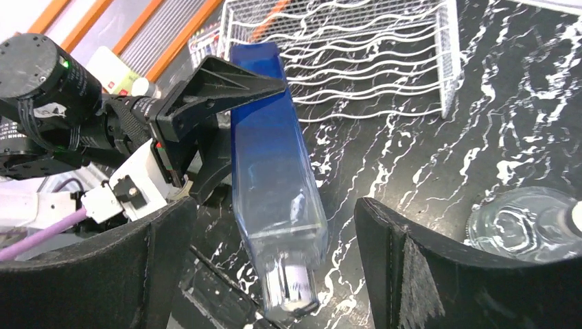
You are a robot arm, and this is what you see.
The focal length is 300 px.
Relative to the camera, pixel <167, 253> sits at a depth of 11.4 cm.
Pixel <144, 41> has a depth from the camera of 58.0 cm.
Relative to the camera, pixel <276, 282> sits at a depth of 18.2 cm.
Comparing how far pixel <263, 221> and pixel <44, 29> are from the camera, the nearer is pixel <263, 221>.
